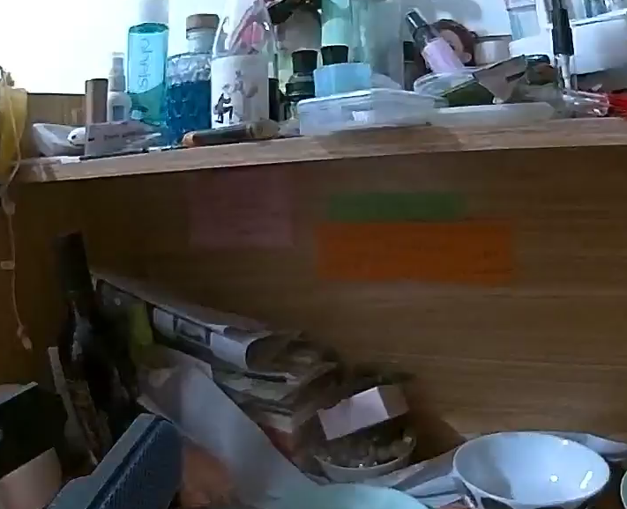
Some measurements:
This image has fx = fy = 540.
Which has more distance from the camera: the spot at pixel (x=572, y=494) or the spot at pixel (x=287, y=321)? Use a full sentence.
In this photo, of the spot at pixel (x=287, y=321) and the spot at pixel (x=572, y=494), the more distant one is the spot at pixel (x=287, y=321).
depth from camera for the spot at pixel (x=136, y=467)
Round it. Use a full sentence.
From where the picture was taken, the spot at pixel (x=136, y=467) is about 4 inches away.
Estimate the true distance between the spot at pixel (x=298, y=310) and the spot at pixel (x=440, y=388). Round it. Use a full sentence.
The Euclidean distance from the spot at pixel (x=298, y=310) to the spot at pixel (x=440, y=388) measures 7 inches.
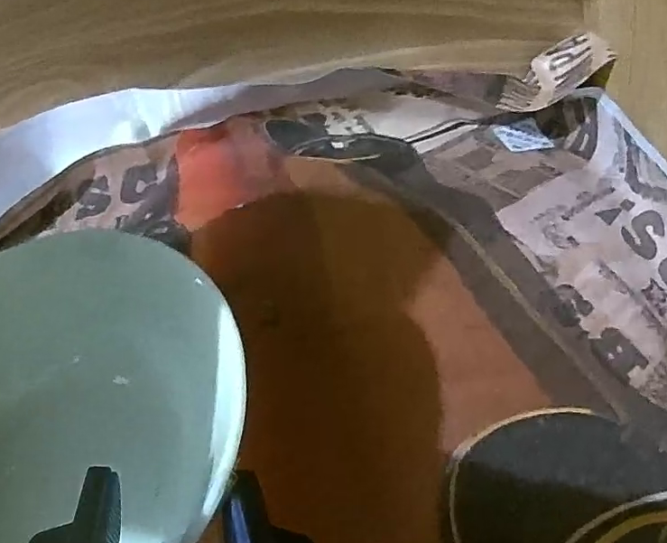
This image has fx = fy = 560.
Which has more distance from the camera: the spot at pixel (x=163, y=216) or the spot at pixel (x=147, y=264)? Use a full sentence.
In this photo, of the spot at pixel (x=147, y=264) and the spot at pixel (x=163, y=216), the more distant one is the spot at pixel (x=163, y=216).
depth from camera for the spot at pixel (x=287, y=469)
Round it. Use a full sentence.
From where the picture was taken, the spot at pixel (x=287, y=469) is about 6 inches away.
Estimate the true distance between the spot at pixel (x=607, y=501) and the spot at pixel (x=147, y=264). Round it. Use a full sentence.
The Euclidean distance from the spot at pixel (x=607, y=501) to the spot at pixel (x=147, y=264) measures 6 inches.
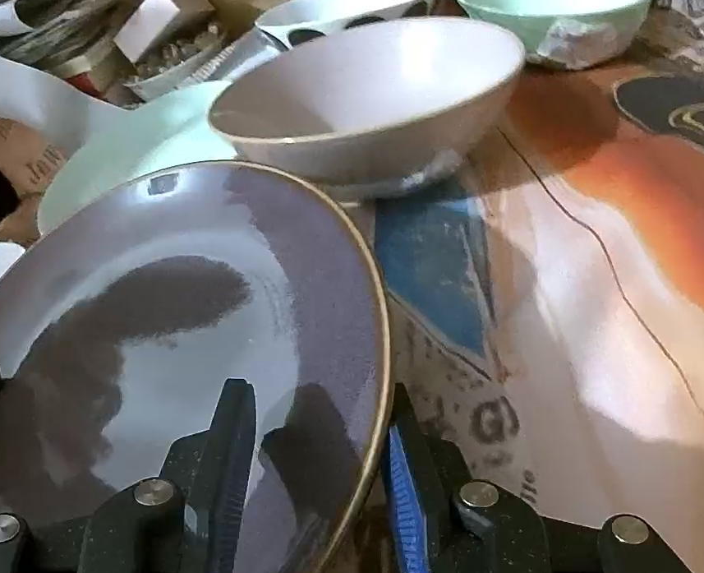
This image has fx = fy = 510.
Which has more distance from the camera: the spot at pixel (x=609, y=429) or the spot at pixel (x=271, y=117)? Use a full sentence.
In this photo, of the spot at pixel (x=271, y=117) and the spot at pixel (x=609, y=429), the more distant one is the spot at pixel (x=271, y=117).
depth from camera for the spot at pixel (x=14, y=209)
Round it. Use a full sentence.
From where the picture was taken, the spot at pixel (x=14, y=209) is about 16 inches away.
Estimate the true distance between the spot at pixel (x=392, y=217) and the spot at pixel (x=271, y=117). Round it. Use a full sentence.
The Euclidean distance from the spot at pixel (x=392, y=217) to the spot at pixel (x=271, y=117) measures 4 inches.
